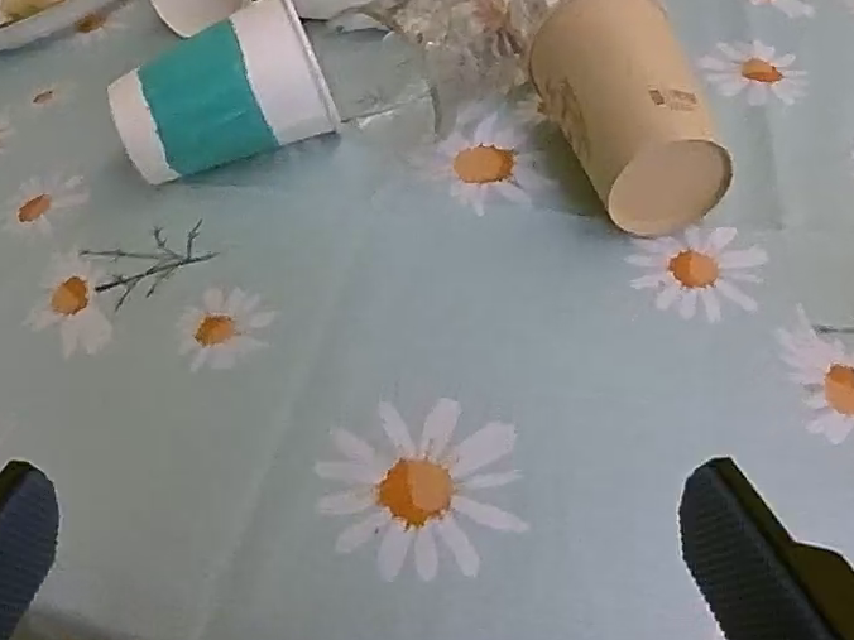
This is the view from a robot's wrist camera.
Which would a vertical shutter slit moving right-to-left across the frame expose first, the teal-banded cup @ (243, 88) or the tan cup @ (614, 77)?

The tan cup.

Slicing the image top to bottom at a point between the teal-banded cup @ (243, 88) and the tan cup @ (614, 77), would the teal-banded cup @ (243, 88) be in the right or left half?

Left.

